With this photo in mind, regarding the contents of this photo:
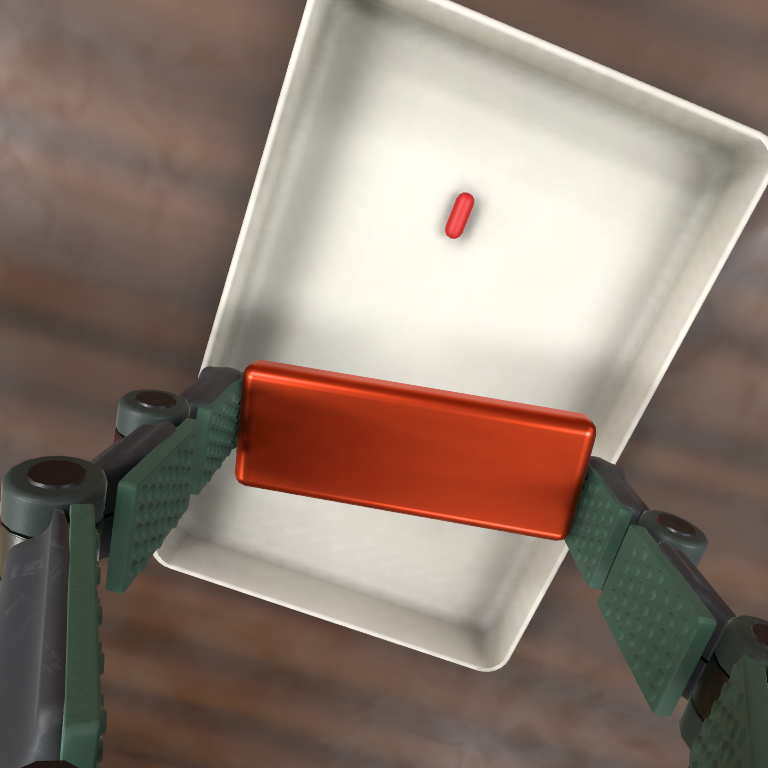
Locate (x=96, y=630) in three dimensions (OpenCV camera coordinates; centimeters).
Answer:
(-3.6, 3.1, 7.4)

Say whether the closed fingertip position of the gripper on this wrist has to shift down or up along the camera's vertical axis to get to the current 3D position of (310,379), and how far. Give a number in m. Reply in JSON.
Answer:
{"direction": "up", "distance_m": 0.026}

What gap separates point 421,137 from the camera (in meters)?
0.25

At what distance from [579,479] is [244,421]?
0.312ft

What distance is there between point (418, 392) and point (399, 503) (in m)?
0.03

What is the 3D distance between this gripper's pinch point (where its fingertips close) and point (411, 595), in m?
0.17

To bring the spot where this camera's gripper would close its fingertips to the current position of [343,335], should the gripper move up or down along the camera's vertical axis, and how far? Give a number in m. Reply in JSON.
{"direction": "up", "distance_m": 0.047}

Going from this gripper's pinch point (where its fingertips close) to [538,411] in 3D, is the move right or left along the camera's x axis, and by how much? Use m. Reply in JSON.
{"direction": "right", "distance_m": 0.036}

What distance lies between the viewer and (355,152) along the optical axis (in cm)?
24.9

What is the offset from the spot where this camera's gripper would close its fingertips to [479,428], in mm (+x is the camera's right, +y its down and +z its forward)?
(20, -12, -7)

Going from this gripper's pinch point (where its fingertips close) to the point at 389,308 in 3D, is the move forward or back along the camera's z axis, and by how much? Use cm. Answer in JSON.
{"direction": "forward", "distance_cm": 10.0}

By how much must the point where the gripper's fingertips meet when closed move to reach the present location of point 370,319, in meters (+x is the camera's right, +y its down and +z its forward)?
(-0.013, -0.054, 0.101)

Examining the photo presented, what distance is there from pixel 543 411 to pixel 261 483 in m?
0.08

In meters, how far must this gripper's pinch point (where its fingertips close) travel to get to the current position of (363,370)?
0.11

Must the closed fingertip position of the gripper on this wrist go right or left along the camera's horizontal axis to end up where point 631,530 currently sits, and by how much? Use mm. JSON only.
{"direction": "right", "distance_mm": 53}

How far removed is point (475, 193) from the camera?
0.828 feet

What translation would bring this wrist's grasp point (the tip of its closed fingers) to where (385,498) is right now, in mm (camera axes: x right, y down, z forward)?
(-6, 9, 2)

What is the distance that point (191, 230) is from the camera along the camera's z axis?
0.27 m

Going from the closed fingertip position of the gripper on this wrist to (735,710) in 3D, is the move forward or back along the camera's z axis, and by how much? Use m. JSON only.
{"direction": "back", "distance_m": 0.074}

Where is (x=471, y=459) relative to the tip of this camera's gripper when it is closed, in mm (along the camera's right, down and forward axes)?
(18, -3, -4)
